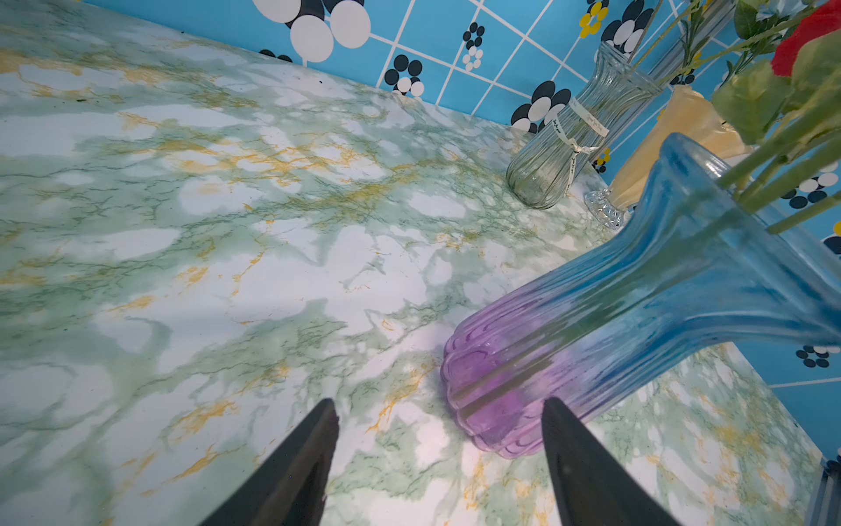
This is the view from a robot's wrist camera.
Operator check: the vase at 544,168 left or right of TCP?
Right.
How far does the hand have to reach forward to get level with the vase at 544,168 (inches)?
About 16 in.
